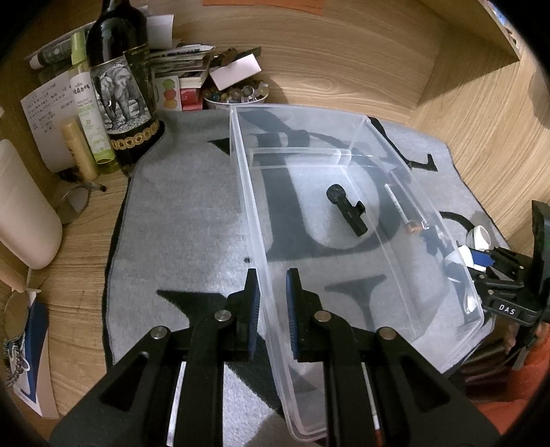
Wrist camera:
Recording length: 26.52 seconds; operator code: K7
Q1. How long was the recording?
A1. The recording was 26.52 seconds long.

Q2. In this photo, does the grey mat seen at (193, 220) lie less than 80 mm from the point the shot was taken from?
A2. No.

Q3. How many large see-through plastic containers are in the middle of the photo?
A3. Just one

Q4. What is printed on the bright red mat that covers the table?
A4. The mat is not bright red; it is grey, with black shapes on it.

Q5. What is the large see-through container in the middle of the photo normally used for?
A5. It is normally used for holding or storing things.

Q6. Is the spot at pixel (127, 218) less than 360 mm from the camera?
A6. Yes.

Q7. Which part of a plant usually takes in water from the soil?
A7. The roots

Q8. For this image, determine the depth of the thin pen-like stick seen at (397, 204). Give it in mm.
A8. 192 mm.

